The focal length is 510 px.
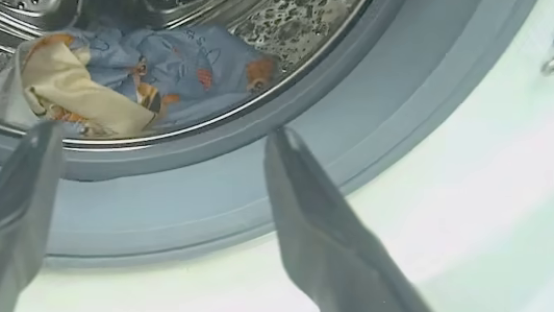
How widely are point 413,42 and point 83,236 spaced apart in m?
0.194

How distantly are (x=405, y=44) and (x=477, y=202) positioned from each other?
0.111 meters

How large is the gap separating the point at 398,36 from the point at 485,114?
60 mm

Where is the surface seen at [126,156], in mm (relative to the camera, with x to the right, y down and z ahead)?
(-93, 1, 312)

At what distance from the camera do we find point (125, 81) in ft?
1.218

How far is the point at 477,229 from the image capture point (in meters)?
0.318

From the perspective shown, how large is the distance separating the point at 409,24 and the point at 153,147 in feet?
0.542

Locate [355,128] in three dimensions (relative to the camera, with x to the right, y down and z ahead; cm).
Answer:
(3.8, -1.4, 26.8)

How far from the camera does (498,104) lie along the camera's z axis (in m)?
0.270

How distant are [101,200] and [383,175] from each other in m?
0.155

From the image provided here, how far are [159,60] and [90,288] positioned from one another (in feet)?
0.696

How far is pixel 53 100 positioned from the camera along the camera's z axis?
1.077ft

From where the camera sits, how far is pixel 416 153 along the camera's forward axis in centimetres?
28.4

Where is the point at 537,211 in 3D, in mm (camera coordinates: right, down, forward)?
(139, 28, 315)

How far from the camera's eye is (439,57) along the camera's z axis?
236 millimetres

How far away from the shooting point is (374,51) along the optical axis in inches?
10.28

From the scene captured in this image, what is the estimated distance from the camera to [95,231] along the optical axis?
27.7cm

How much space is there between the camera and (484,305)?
39.0 centimetres
